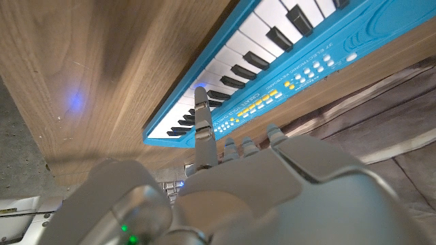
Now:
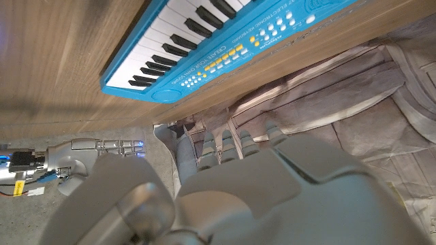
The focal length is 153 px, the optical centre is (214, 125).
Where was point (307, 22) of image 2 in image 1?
[348, 60]
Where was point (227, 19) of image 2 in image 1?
[260, 70]
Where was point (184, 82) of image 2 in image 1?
[217, 128]
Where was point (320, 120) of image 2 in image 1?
[375, 154]
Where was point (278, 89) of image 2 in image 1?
[314, 122]
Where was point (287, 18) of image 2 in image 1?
[325, 60]
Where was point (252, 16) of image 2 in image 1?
[287, 65]
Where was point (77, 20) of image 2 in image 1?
[132, 90]
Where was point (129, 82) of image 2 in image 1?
[167, 132]
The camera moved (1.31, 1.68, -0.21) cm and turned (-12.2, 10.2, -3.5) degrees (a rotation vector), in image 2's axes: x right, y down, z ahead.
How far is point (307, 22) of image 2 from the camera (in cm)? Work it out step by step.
In image 1: (348, 60)
Lens distortion: small, but non-square pixels can throw off triangulation
Estimated depth ~ 18.6 cm
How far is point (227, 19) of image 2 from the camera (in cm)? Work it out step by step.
In image 1: (260, 70)
Lens distortion: small, but non-square pixels can throw off triangulation
Estimated depth ~ 17.3 cm
